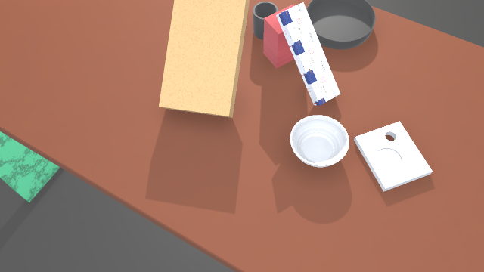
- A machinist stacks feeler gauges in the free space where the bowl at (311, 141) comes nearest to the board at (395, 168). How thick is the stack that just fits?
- 26 mm.
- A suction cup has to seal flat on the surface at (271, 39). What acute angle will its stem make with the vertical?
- 90°.
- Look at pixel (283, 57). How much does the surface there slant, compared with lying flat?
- 90°.
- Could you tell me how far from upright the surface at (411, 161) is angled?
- 90°.
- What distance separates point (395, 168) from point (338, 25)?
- 329 mm.
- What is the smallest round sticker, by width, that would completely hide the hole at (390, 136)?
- 18 mm.
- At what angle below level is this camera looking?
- 59°.
